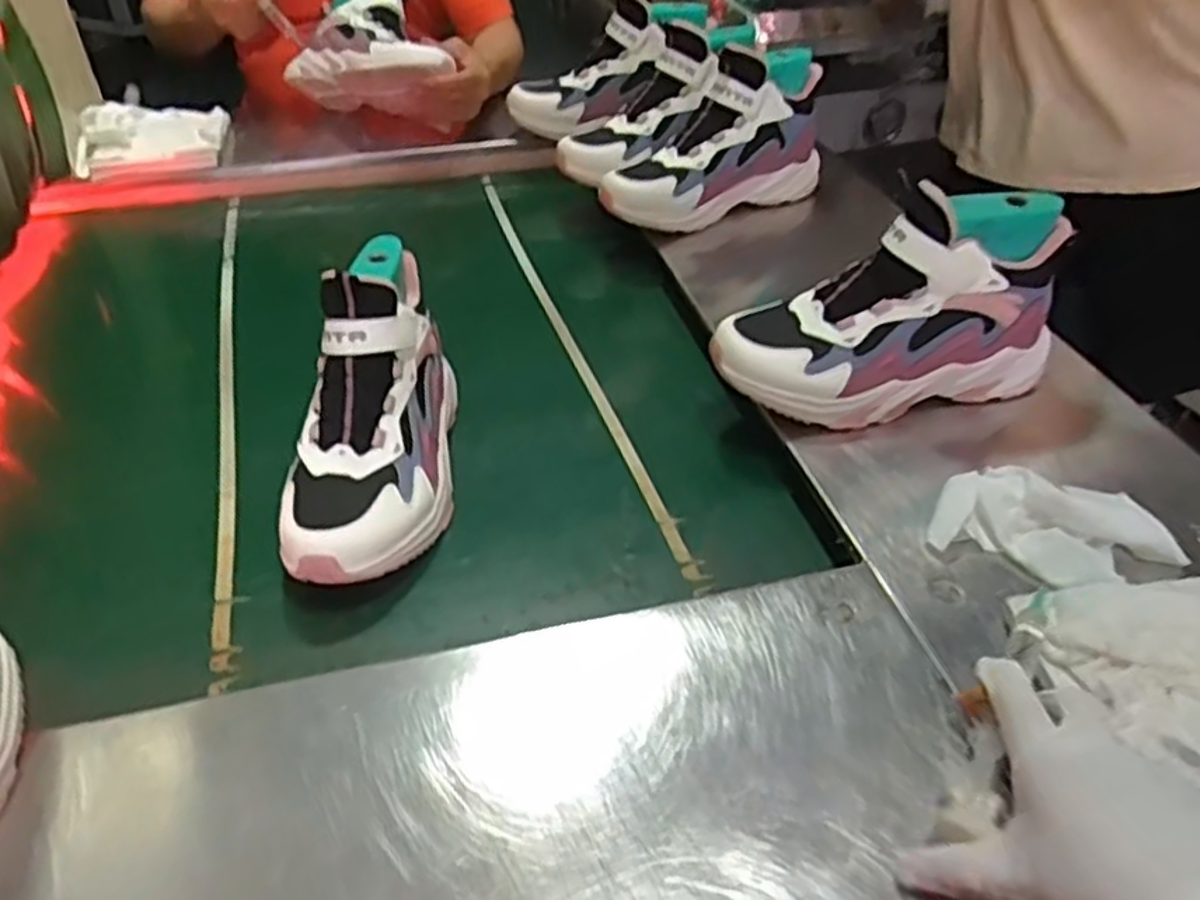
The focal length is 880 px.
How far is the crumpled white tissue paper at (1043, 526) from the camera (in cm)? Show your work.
Edges: (936, 501), (1187, 566)
Physical size: about 17.5 cm
Size in the image = sqrt((1187 - 936)^2 + (566 - 501)^2) = 259 px
Depth = focal length * physical size / size in the image = 880 * 17.5 / 259 = 59.5 cm
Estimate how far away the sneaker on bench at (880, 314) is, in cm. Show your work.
Edges: (711, 335), (1058, 265)
Physical size: about 27.5 cm
Size in the image = sqrt((1058 - 711)^2 + (335 - 265)^2) = 354 px
Depth = focal length * physical size / size in the image = 880 * 27.5 / 354 = 68.4 cm
